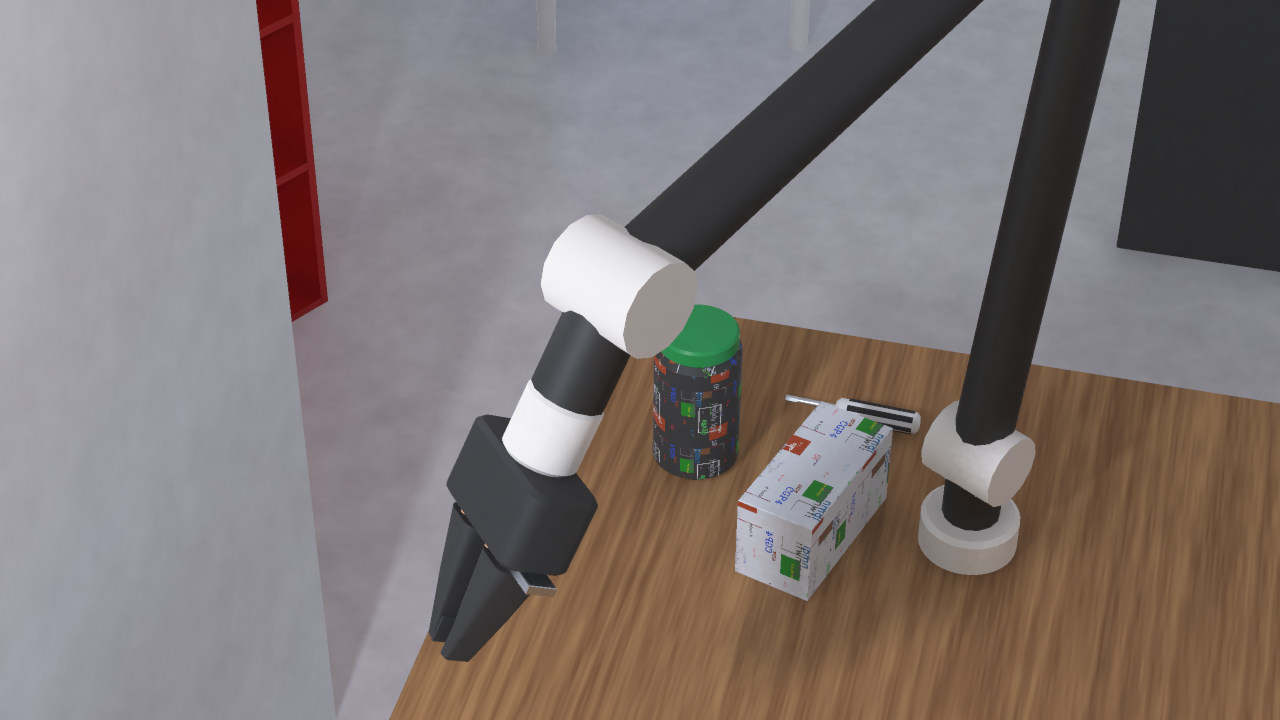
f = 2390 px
Operator: depth check: the spot at pixel (445, 648) vs the box at (812, 500), which is farther
Robot: the box at (812, 500)
Operator: Determine the distance from the jar at (699, 397) to the box at (812, 500). In m, please.
Robot: about 0.13 m
Operator: What's the straight distance from the spot at pixel (787, 193) over to the screwdriver at (873, 412)? In m, please.
Robot: about 1.40 m
Operator: More than 1.1 m between the camera and the jar at (699, 397)?
Robot: yes
Operator: At what distance from the camera does the spot at pixel (754, 400) appear? In m, please.
Robot: about 1.98 m
